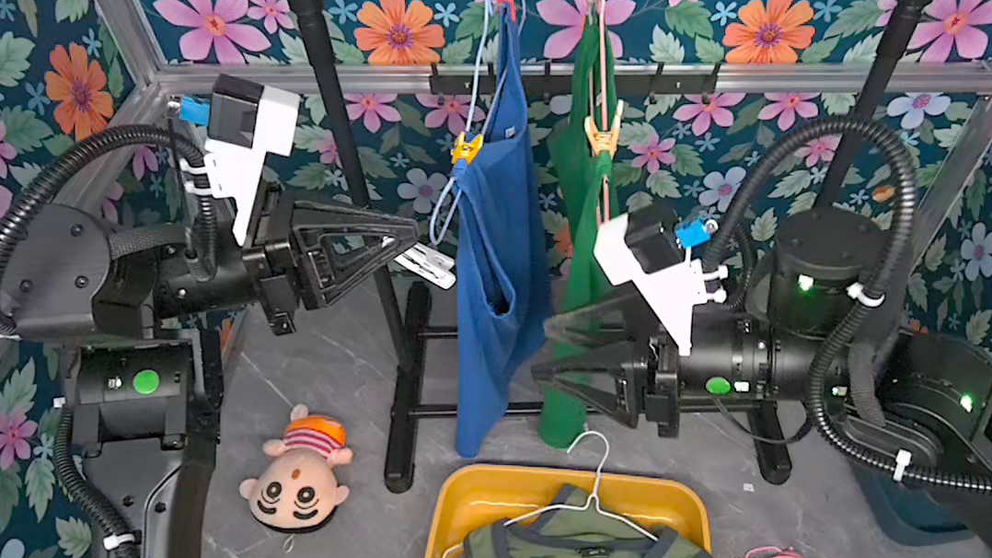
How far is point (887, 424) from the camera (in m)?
0.377
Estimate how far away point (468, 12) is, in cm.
88.7
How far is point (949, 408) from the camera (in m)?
0.369
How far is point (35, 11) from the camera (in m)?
0.753
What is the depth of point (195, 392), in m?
0.435
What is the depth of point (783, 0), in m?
0.882
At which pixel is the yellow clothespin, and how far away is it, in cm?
(465, 148), 58.8 cm
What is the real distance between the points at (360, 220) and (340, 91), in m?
0.324
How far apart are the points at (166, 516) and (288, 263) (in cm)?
16.8
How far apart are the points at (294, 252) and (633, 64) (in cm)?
68.0
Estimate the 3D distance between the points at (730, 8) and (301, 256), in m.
0.727
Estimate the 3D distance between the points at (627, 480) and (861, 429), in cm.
52.7
